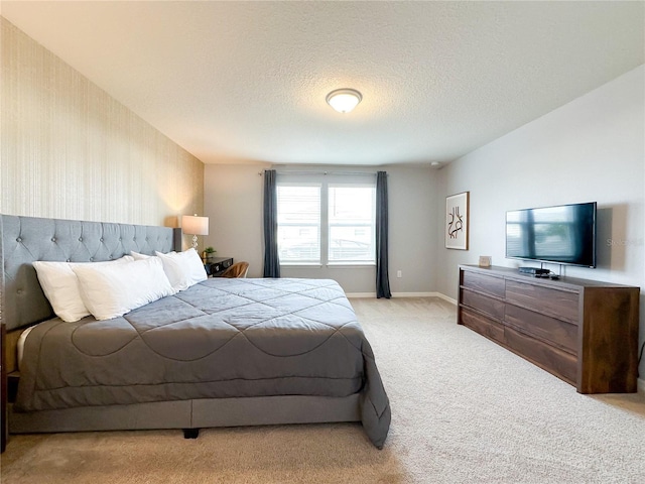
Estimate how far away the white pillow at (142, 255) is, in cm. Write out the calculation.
Edges: (129, 252), (150, 257)
Physical size ≈ 20.8 cm
Apparent size = sqrt((150 - 129)^2 + (257 - 252)^2) = 22 px
Focal length ≈ 260 px
Depth = focal length * physical size / apparent size = 260 * 20.8 / 22 = 245.8 cm
